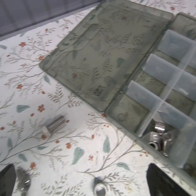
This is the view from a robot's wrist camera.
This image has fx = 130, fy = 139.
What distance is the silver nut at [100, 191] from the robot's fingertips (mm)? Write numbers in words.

one hundred seventy-five millimetres

